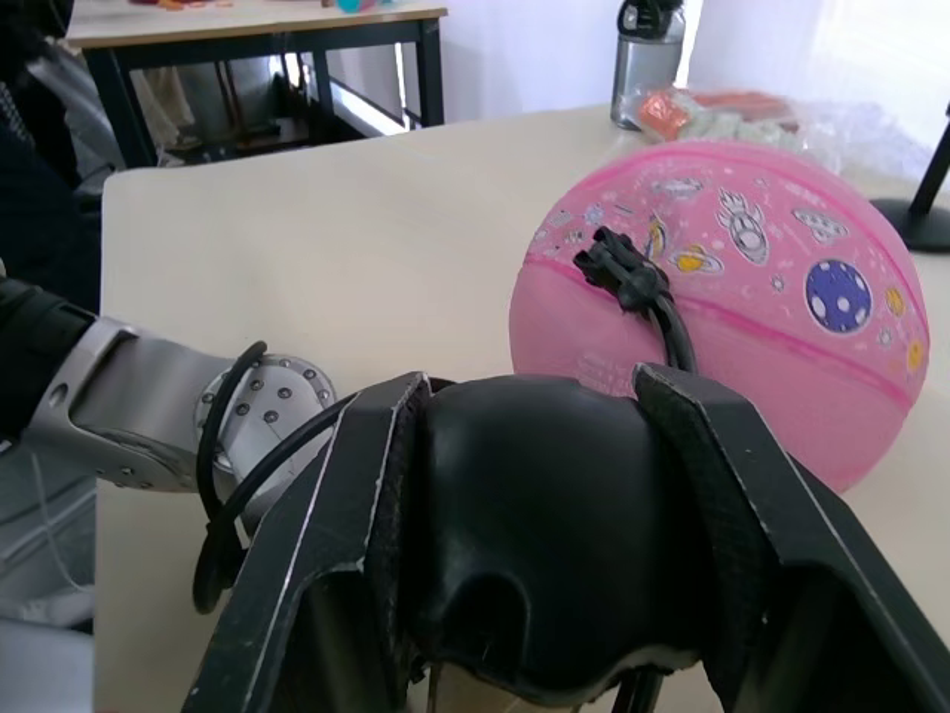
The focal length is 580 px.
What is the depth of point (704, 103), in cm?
71.4
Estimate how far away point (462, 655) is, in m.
0.063
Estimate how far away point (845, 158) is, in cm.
59.8
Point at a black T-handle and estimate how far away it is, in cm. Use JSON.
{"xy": [536, 519], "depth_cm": 6.6}
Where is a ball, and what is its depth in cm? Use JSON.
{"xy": [771, 296], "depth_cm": 20.5}
